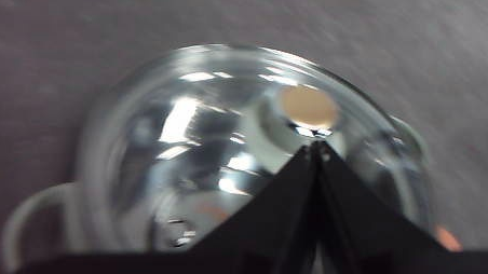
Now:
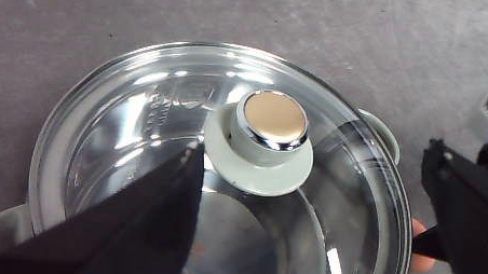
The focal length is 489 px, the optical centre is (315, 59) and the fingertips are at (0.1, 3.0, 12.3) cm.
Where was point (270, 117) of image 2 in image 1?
[304, 107]
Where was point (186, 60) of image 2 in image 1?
[225, 62]
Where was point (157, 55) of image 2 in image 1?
[198, 55]
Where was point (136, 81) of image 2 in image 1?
[179, 78]
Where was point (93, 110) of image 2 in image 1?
[139, 102]
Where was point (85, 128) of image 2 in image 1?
[132, 117]
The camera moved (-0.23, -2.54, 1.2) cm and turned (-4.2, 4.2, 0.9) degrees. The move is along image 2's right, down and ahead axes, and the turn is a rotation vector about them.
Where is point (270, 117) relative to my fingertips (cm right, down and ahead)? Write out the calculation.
Same point in image 1: (304, 107)
Lens distortion: small
Without the rotation = (304, 107) rotated by (4.2, -4.2, -0.9) degrees = (269, 72)
Disparity in y = 72 - 117 = -45 px
Pixels from centre = 72 - 59 = 13 px
Depth = (focal length · move down - pixels from centre · move ahead) / disparity = (489 · (-2.54) - 13 · 1.2) / (-45) = (-1242.06 - 15.6) / (-45) = -1257.66 / (-45) = 27.9 cm
Right of the camera = (x - centre x) · depth / focal length = (270 - 315) · 27.9 / 489 = -2.6 cm
Down from the camera = (y - centre y) · depth / focal length = (117 - 59) · 27.9 / 489 = 3.3 cm
Offset = (right, down, depth) - fingertips = (-2.6, 3.3, 27.9) - (0.1, 3.0, 12.3) = (-2.7, 0.3, 15.6) cm
If I closed now, would that point be between the fingertips? no
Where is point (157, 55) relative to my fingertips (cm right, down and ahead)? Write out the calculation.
Same point in image 1: (198, 55)
Lens distortion: small
Without the rotation = (198, 55) rotated by (4.2, -4.2, -0.9) degrees = (159, 21)
Disparity in y = 21 - 55 = -34 px
Pixels from centre = 21 - 59 = -38 px
Depth = (focal length · move down - pixels from centre · move ahead) / disparity = (489 · (-2.54) - (-38) · 1.2) / (-34) = (-1242.06 - (-45.6)) / (-34) = -1196.46 / (-34) = 35.2 cm
Right of the camera = (x - centre x) · depth / focal length = (157 - 315) · 35.2 / 489 = -11.4 cm
Down from the camera = (y - centre y) · depth / focal length = (55 - 59) · 35.2 / 489 = -0.3 cm
Offset = (right, down, depth) - fingertips = (-11.4, -0.3, 35.2) - (0.1, 3.0, 12.3) = (-11.5, -3.3, 22.9) cm
If I closed now, would that point be between the fingertips? no
